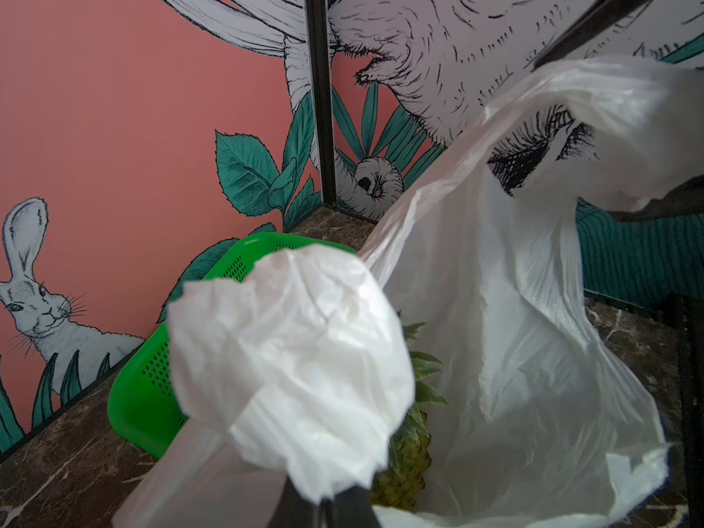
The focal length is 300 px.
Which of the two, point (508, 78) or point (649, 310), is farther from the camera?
point (649, 310)

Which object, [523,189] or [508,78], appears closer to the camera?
[523,189]

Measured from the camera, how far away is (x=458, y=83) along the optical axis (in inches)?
22.30

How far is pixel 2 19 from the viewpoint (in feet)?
0.903

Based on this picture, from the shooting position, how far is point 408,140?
68.1 cm

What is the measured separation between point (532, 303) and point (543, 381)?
62 millimetres

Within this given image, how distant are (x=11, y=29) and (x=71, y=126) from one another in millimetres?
102

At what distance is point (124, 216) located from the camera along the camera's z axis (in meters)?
0.444

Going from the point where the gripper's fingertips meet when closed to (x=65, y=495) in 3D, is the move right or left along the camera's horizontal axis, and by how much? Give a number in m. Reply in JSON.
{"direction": "left", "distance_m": 0.361}

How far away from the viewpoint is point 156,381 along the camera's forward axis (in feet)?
1.312

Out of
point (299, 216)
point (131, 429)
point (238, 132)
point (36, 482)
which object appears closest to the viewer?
point (131, 429)

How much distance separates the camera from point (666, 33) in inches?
16.34

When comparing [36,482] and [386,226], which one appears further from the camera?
[36,482]

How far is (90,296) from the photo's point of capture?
436mm

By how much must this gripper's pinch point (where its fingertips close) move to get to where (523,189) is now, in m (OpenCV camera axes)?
(0.126, -0.096, 0.120)

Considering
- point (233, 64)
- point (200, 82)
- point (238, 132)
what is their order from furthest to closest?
1. point (238, 132)
2. point (233, 64)
3. point (200, 82)

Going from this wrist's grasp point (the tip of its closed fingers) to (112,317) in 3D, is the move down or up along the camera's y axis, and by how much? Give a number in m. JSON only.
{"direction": "down", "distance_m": 0.041}

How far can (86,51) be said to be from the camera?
34.2 centimetres

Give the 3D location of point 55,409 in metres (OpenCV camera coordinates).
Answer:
(-0.494, 0.227, 0.442)

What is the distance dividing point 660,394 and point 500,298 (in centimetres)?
38.0

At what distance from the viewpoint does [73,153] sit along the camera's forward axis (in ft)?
1.192

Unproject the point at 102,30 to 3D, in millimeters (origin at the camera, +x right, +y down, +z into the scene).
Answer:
(-333, -292, 350)

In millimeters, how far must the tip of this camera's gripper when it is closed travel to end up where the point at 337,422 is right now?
31

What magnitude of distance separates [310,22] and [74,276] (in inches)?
25.36

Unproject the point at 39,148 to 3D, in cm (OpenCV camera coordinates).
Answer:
(-40.5, -13.9, 33.3)

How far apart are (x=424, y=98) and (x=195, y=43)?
0.433 m

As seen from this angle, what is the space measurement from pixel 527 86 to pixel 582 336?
17.1 cm
